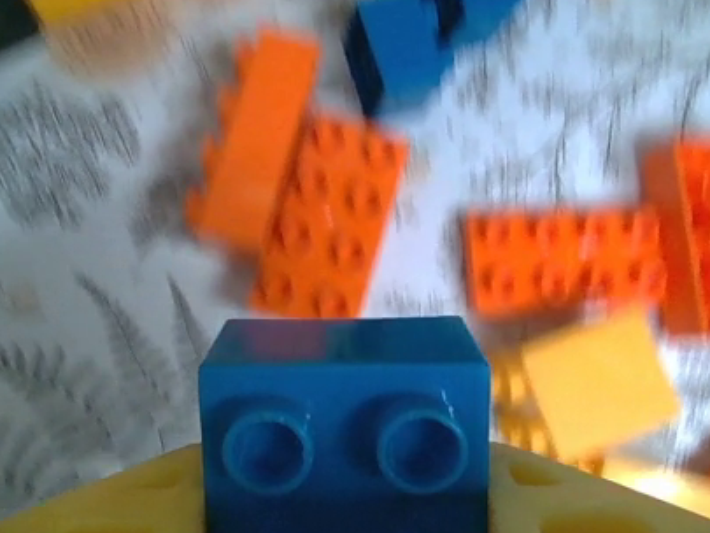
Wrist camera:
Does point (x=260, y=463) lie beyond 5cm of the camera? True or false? true
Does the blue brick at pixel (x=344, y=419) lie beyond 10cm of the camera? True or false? false
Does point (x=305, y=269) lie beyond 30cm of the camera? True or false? false
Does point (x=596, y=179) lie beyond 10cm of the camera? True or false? true
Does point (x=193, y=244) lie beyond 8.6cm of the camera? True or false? true
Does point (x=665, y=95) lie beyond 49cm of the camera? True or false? false
